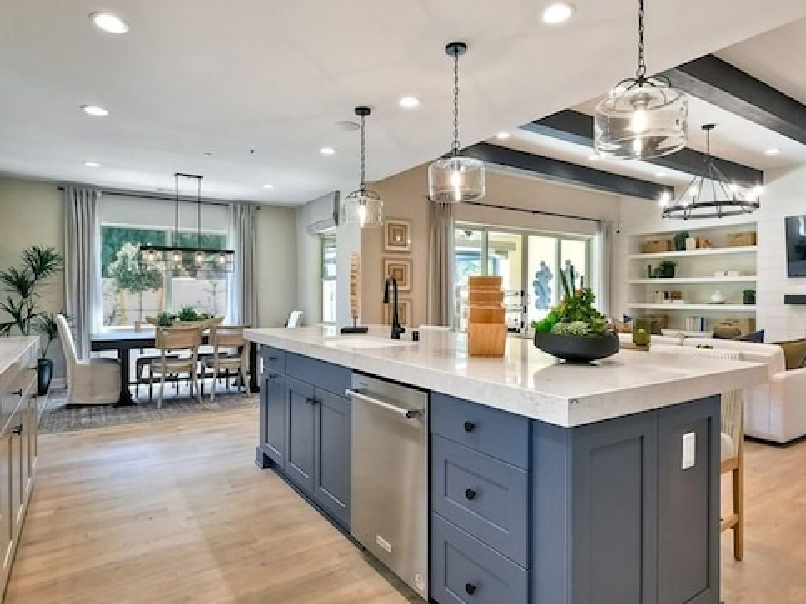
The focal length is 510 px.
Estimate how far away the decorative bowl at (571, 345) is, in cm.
185.3
